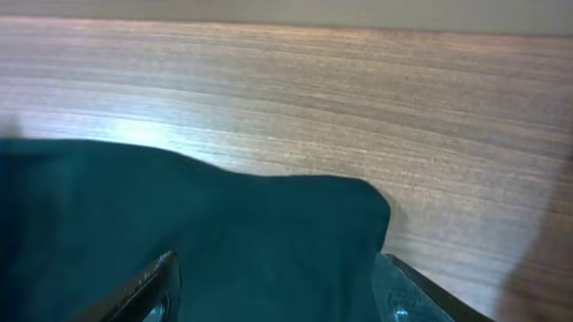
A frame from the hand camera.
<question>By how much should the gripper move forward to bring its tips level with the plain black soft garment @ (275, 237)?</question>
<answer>5.5 in in the pointing direction.</answer>
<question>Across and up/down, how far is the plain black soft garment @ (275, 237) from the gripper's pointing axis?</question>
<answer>Go 0.3 in left and 4.1 in down.</answer>
